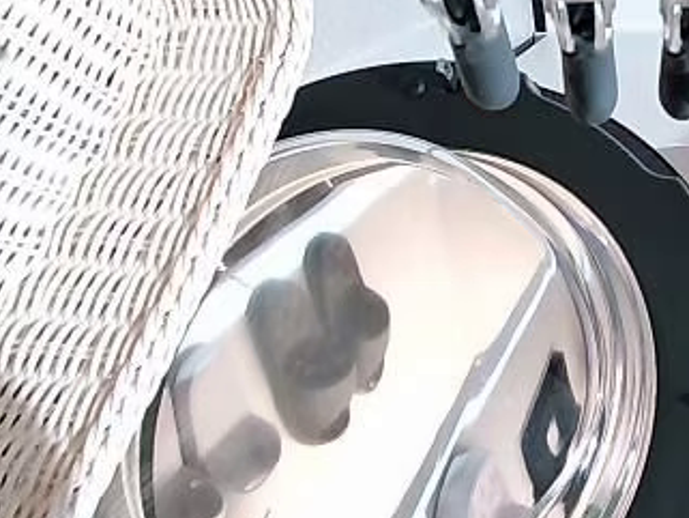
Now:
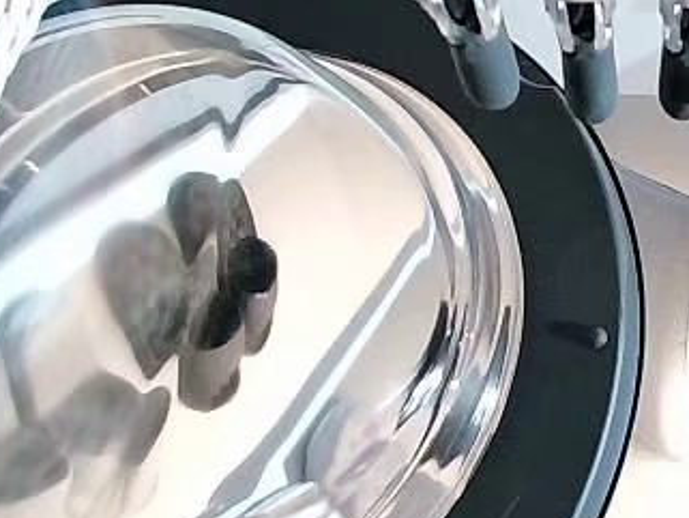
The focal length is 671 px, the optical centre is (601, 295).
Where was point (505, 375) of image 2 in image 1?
[642, 442]
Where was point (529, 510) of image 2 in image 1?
out of view
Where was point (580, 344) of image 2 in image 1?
out of view
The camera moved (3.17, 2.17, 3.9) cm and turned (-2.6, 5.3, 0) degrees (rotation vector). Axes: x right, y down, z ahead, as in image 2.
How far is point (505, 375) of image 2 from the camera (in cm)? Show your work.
Same point in image 1: (642, 442)
Lens distortion: small
With the camera's turn undone = (642, 442) rotated by (2.6, -5.3, 0) degrees = (580, 410)
Disparity in x = 580 - 505 = 75 px
Pixels from centre = 580 - 601 = -21 px
Depth = (focal length * move right - pixels from centre * move ahead) / disparity = (671 * 3.17 - (-21) * 3.9) / 75 = (2127.07 - (-81.9)) / 75 = 2208.97 / 75 = 29.5 cm
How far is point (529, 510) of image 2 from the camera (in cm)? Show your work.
Same point in image 1: out of view, so can't triangulate
Depth ~ 27.8 cm
